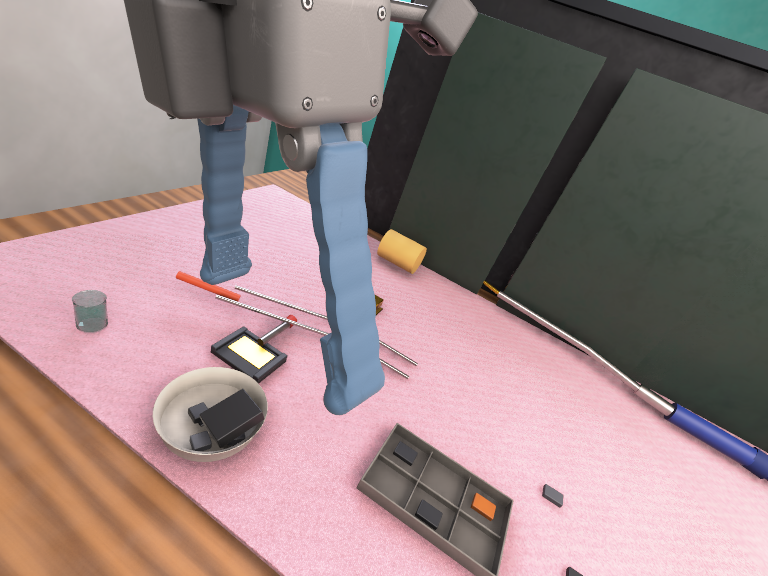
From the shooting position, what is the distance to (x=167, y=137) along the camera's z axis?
2022 millimetres

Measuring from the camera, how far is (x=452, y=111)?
104.8 cm

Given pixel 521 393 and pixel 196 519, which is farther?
pixel 521 393

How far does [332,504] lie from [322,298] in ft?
1.592

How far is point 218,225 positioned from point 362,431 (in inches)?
20.36

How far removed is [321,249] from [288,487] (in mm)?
506

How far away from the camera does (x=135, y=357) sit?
0.646m

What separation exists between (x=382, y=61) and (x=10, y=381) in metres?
0.713

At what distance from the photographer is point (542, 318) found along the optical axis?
1.120 metres

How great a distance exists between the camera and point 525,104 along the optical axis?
967 mm

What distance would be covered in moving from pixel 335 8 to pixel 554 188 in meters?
1.087

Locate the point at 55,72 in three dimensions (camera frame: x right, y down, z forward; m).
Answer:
(-1.247, -0.818, 1.486)

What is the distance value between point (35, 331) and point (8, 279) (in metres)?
0.152

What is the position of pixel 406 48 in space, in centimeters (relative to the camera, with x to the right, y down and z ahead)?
(6.4, -68.1, 111.2)

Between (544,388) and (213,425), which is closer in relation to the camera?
(213,425)

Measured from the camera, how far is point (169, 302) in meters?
0.771

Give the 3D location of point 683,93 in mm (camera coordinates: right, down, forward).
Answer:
(637, -413, 832)

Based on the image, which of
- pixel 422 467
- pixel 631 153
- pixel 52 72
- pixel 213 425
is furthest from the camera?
pixel 52 72

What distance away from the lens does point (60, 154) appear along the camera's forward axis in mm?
1637

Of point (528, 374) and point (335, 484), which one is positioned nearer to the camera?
point (335, 484)

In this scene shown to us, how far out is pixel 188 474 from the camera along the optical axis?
1.725 feet

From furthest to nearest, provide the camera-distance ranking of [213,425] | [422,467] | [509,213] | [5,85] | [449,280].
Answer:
1. [5,85]
2. [449,280]
3. [509,213]
4. [422,467]
5. [213,425]

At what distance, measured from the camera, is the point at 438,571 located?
1.728 feet
